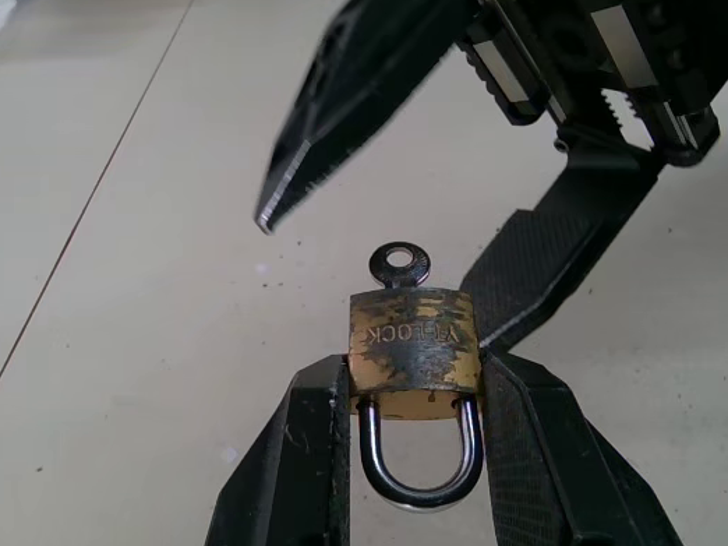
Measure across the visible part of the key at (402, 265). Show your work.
Real size ≈ 1.2 cm
Endpoints: (368, 265), (430, 265)
Apparent size = 430 - 368 = 62 px
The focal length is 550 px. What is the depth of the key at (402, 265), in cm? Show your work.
Distance from the camera = focal length * real size / apparent size = 550 * 1.2 / 62 = 10.6 cm
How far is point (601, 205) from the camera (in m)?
0.127
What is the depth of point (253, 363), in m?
0.207
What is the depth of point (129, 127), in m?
0.324
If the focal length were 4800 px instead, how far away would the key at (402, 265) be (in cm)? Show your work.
Distance from the camera = focal length * real size / apparent size = 4800 * 1.2 / 62 = 92.9 cm
